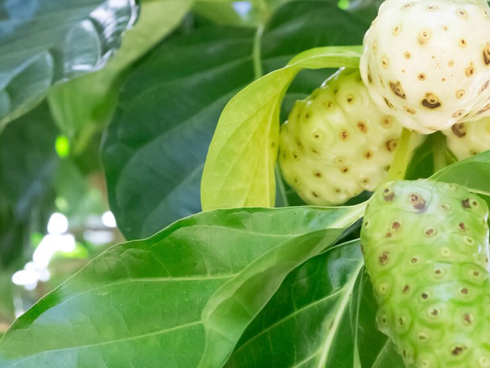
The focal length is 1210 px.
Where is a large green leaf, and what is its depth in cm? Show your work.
Position in the image: (196, 104)
Endpoints: (109, 192), (325, 3)
Size in pixels = sqrt((325 - 109)**2 + (192 - 3)**2) = 287 px
True size ~ 14.4 cm
Depth = focal length * true size / size in pixels = 1210 * 14.4 / 287 = 60.7 cm
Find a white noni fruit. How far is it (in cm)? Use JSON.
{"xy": [439, 55], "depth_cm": 41.8}
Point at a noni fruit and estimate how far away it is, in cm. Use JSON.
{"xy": [437, 288], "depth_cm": 37.9}
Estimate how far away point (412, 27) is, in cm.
42.1
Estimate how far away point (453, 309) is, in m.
0.38
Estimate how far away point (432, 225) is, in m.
0.39
